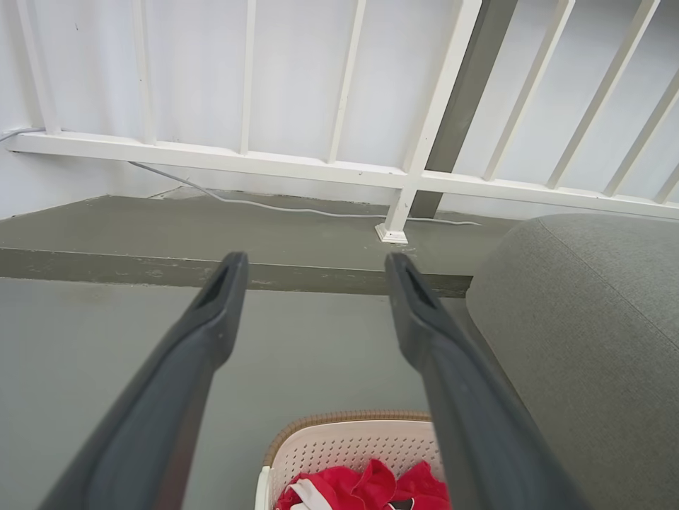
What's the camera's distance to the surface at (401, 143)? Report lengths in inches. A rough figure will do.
The surface at (401, 143) sits 40 inches from the camera.
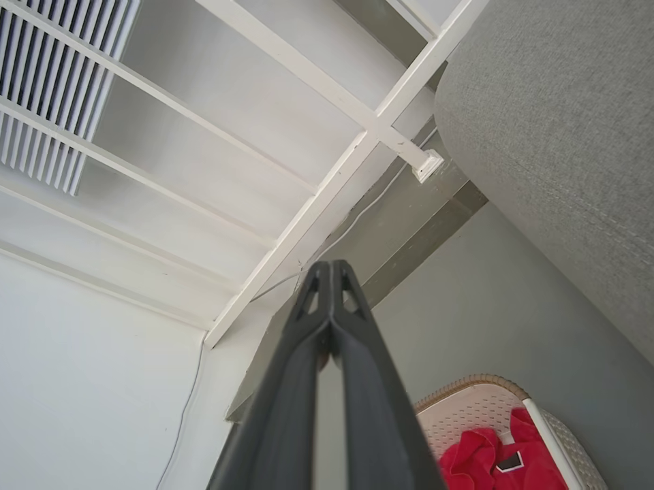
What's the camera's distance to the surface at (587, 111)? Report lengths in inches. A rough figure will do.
The surface at (587, 111) sits 8 inches from the camera.
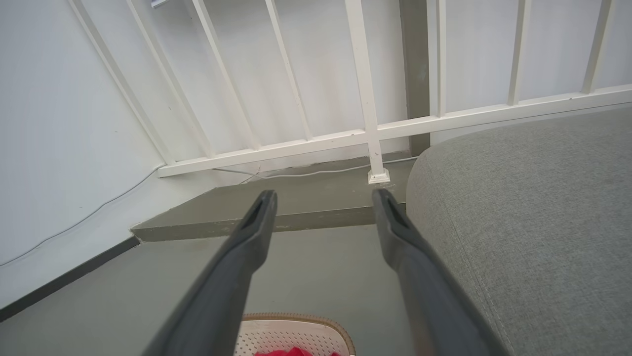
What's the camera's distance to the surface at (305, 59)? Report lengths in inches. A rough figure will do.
The surface at (305, 59) sits 35 inches from the camera.
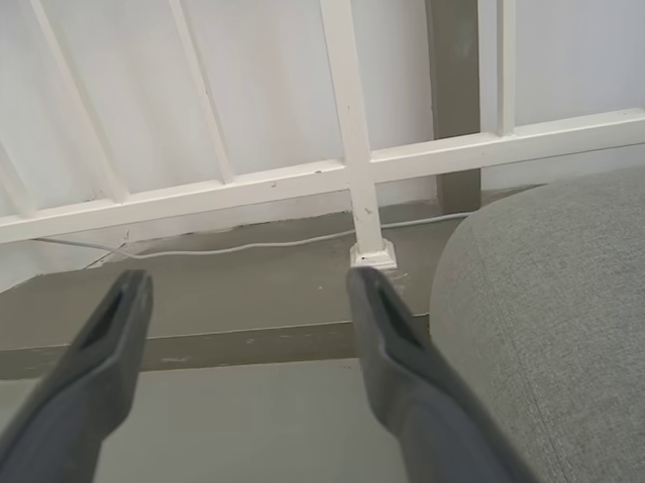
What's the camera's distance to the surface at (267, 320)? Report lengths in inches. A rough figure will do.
The surface at (267, 320) sits 30 inches from the camera.
